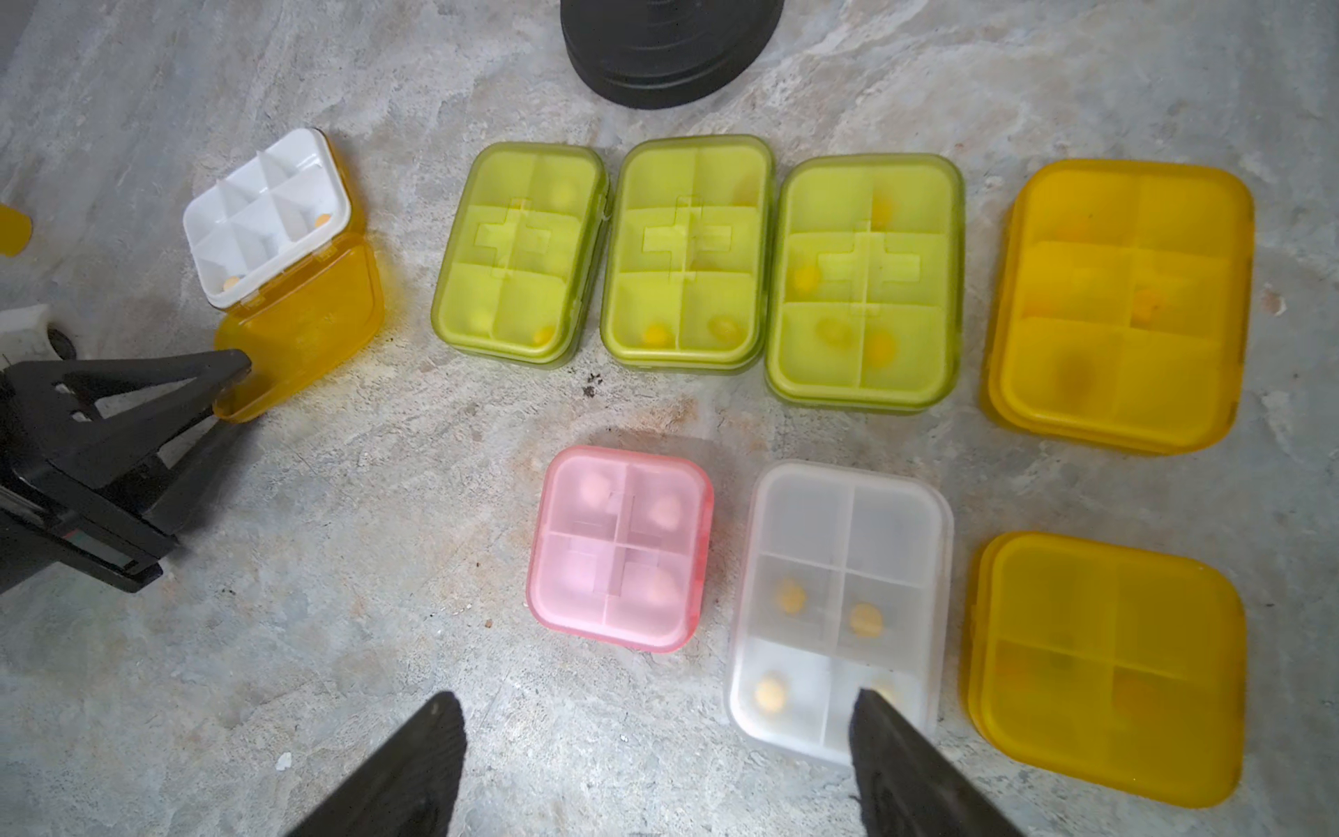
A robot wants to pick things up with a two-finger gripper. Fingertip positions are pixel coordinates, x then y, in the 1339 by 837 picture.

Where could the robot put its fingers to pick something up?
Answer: [[534, 511], [727, 559]]

